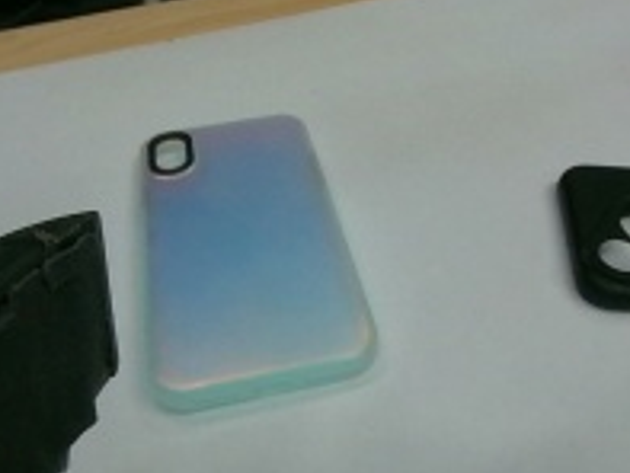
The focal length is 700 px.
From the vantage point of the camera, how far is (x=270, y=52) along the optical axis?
1.282 ft

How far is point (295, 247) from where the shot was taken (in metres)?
0.27

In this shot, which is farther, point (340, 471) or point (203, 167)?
point (203, 167)

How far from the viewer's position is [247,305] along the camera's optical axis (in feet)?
0.80

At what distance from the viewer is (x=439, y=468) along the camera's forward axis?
203 mm

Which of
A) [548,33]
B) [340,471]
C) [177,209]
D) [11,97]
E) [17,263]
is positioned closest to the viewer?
[17,263]

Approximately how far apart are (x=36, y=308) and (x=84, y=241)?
12mm

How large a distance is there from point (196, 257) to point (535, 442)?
0.14 metres

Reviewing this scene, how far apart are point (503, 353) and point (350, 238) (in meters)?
0.08

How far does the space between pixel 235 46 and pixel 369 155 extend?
127 mm

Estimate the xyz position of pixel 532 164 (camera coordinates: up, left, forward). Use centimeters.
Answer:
(3.3, -9.9, 30.7)

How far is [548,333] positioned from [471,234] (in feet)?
0.18

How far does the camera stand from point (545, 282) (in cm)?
25.3

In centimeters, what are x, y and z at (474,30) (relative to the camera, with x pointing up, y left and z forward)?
(12.3, -9.5, 40.3)

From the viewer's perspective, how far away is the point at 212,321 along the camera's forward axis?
0.784 ft

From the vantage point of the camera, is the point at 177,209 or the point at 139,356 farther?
the point at 177,209

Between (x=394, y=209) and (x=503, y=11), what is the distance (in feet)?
0.67

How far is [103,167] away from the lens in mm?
317

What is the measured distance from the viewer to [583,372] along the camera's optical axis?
223 mm

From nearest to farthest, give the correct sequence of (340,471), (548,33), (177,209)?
1. (340,471)
2. (177,209)
3. (548,33)

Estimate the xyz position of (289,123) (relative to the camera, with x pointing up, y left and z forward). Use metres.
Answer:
(0.052, 0.011, 0.323)

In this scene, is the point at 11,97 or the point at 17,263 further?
the point at 11,97

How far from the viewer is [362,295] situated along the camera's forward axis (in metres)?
0.25
